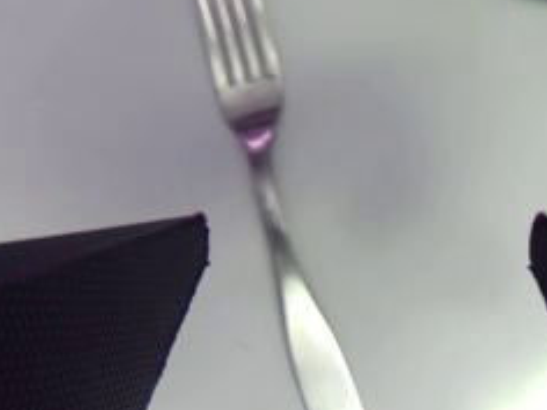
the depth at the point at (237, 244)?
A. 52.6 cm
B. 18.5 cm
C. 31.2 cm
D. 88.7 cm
B
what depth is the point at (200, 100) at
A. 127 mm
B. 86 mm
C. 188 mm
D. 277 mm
C
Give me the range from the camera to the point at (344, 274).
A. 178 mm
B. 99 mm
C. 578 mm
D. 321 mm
A
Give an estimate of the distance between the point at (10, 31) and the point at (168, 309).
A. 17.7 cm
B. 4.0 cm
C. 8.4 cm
A
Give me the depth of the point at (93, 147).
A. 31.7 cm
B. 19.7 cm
B
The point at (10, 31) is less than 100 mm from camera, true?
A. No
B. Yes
A
